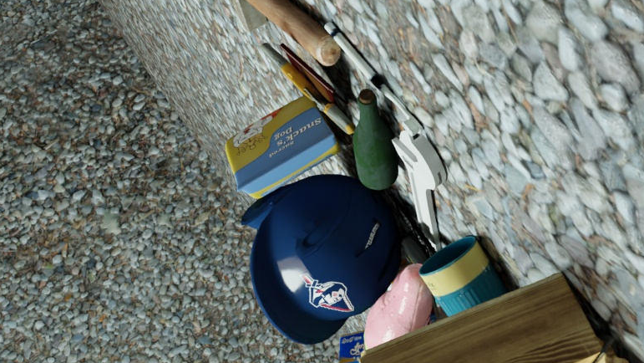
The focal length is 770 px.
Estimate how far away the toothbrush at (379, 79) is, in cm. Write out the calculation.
Edge pixels: (329, 21), (424, 132)
Actual size across the view ≈ 17.2 cm
Apparent size = √((424 − 329)² + (132 − 21)²) = 146 px
Distance from the camera = focal length × actual size ÷ apparent size = 770 × 17.2 ÷ 146 = 90.7 cm
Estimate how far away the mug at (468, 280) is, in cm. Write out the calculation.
Edge pixels: (443, 247), (476, 305)
Actual size across the view ≈ 8.4 cm
Apparent size = √((476 − 443)² + (305 − 247)²) = 67 px
Distance from the camera = focal length × actual size ÷ apparent size = 770 × 8.4 ÷ 67 = 96.5 cm
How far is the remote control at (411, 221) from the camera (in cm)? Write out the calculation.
Edge pixels: (392, 188), (424, 262)
Actual size across the view ≈ 11.4 cm
Apparent size = √((424 − 392)² + (262 − 188)²) = 81 px
Distance from the camera = focal length × actual size ÷ apparent size = 770 × 11.4 ÷ 81 = 108.4 cm
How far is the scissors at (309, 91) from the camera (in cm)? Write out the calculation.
Edge pixels: (262, 43), (354, 129)
Actual size across the view ≈ 17.1 cm
Apparent size = √((354 − 262)² + (129 − 43)²) = 126 px
Distance from the camera = focal length × actual size ÷ apparent size = 770 × 17.1 ÷ 126 = 104.5 cm
